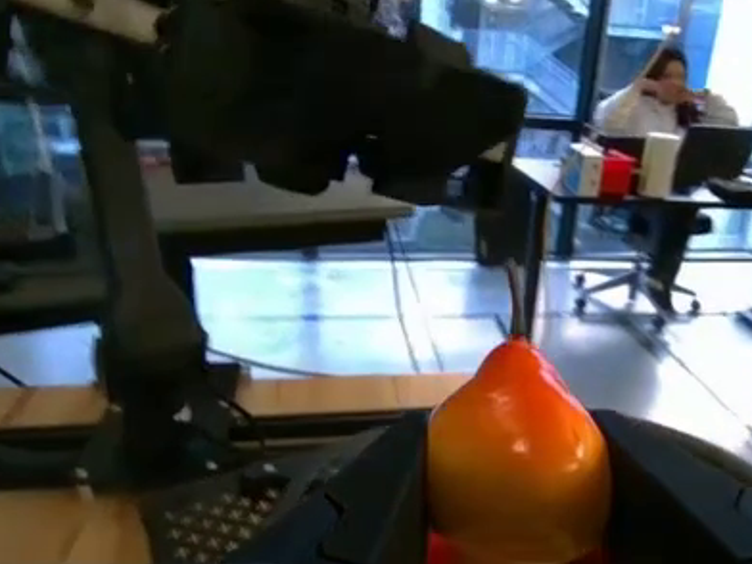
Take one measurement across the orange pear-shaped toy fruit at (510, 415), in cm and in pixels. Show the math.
True size ≈ 2.4 cm
Edges: (432, 415), (589, 415)
Apparent size = 589 - 432 = 157 px
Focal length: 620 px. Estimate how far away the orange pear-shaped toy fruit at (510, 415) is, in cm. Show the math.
Distance = focal length * true size / apparent size = 620 * 2.4 / 157 = 9.5 cm
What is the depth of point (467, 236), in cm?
392.8
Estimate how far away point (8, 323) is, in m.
0.766
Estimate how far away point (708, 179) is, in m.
2.500
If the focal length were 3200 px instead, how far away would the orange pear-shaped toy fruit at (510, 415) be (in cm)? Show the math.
Distance = focal length * true size / apparent size = 3200 * 2.4 / 157 = 48.9 cm
